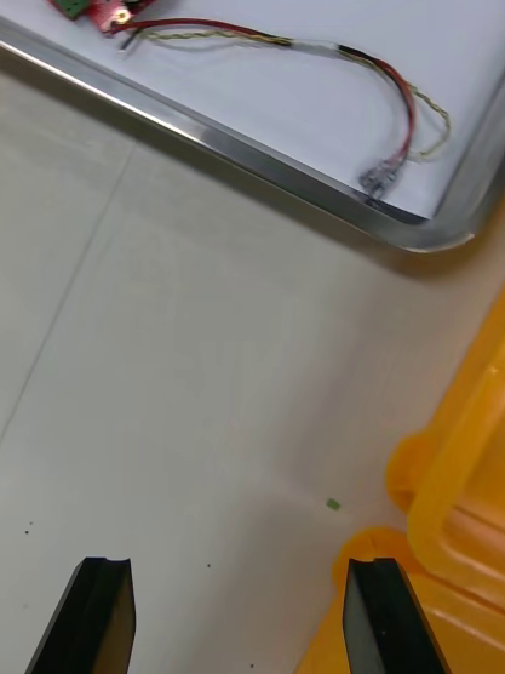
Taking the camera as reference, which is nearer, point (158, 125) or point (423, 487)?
point (423, 487)

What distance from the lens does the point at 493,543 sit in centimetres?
26.6

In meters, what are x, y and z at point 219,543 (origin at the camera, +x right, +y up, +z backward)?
(-0.019, -0.120, -0.275)

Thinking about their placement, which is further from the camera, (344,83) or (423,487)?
(344,83)

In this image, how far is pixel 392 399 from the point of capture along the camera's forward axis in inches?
10.73

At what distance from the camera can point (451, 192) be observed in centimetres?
26.6

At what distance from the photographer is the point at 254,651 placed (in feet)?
0.921

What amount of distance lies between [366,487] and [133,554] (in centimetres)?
14.1

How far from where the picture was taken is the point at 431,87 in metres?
0.262

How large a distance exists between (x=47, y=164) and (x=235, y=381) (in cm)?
16.1

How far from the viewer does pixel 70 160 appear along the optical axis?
0.265 m

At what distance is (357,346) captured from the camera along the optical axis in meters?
0.271

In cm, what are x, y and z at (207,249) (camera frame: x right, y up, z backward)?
(-2.5, 4.9, -26.8)

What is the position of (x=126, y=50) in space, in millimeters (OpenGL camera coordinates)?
(-70, 158, -261)

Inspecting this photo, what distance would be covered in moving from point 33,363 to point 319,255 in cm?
17.3

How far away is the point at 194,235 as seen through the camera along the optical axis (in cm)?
26.7

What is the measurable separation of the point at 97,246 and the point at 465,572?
0.244 m

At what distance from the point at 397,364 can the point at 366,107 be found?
14.3 centimetres

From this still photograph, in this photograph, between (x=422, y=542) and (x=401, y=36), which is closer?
(x=422, y=542)

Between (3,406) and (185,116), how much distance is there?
0.194m

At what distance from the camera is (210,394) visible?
270 millimetres
